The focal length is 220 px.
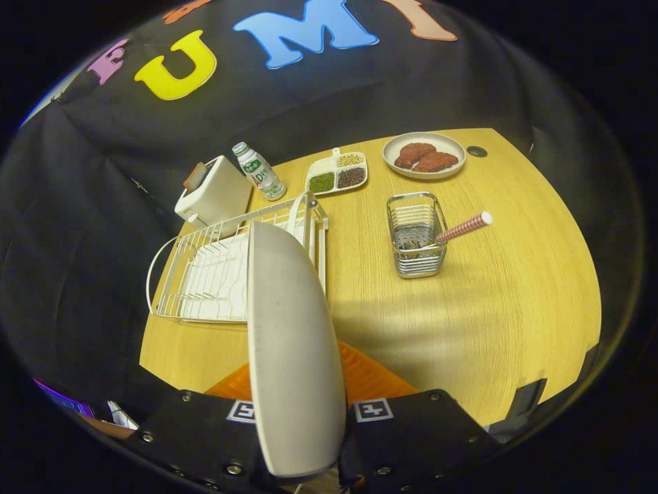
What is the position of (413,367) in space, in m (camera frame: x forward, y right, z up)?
(0.250, 0.119, -0.186)

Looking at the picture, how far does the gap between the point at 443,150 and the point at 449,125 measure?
26.2cm

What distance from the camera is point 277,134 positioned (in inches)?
25.11

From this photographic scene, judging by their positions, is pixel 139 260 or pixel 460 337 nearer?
pixel 460 337

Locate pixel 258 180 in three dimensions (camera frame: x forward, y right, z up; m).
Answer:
(0.499, -0.166, 0.186)

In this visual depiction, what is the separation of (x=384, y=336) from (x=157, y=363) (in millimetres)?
602

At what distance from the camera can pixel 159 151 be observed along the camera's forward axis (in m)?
0.605

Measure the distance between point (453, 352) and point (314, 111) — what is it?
0.749m

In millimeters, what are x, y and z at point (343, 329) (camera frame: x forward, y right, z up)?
(319, 23, -143)

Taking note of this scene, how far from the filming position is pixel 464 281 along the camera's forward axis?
0.295m

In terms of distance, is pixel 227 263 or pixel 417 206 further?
pixel 227 263

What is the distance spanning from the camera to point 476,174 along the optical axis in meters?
0.396

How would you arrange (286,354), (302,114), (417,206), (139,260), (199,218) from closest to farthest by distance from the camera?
(286,354)
(417,206)
(199,218)
(302,114)
(139,260)

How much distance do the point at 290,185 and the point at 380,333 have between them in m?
0.477

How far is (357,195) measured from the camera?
1.557 ft

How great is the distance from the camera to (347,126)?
2.034 ft

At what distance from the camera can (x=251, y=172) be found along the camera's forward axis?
0.479 m

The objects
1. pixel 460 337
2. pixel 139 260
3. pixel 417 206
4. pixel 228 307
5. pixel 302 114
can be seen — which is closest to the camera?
pixel 460 337

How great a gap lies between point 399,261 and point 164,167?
36.52 inches

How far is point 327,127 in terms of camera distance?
0.622m

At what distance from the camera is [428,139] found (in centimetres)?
48.6

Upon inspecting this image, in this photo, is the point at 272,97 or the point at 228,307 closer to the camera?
the point at 228,307

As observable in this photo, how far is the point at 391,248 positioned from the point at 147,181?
1.023 meters
